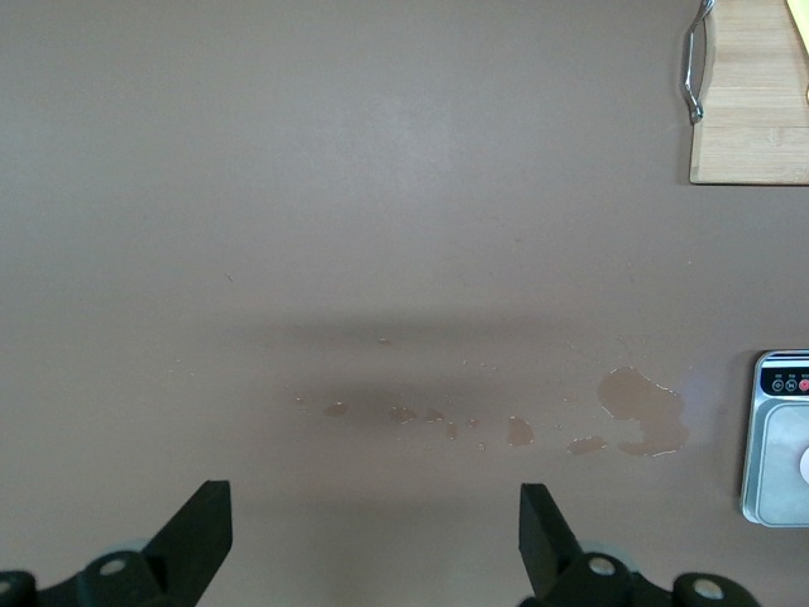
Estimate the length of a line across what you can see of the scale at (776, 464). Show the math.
True size ≈ 19.8 cm
Edge pixels: (775, 352), (775, 526)
Apparent size = 526 - 352 = 174 px
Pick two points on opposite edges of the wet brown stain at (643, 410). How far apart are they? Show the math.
True size ≈ 6.7 cm
Edge pixels: (624, 419), (679, 396)
Apparent size = sqrt((679 - 624)^2 + (419 - 396)^2) = 60 px
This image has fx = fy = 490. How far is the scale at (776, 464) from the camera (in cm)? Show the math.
Depth = focal length * true size / apparent size = 490 * 19.8 / 174 = 55.8 cm
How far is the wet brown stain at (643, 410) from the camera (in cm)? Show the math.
Depth = focal length * true size / apparent size = 490 * 6.7 / 60 = 54.7 cm
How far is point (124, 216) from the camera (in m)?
0.510
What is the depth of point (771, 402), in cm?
52.6
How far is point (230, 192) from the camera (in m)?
0.506
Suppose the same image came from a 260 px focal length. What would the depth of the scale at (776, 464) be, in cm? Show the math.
Depth = focal length * true size / apparent size = 260 * 19.8 / 174 = 29.6 cm
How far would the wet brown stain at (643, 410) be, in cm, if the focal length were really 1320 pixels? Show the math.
Depth = focal length * true size / apparent size = 1320 * 6.7 / 60 = 147.4 cm
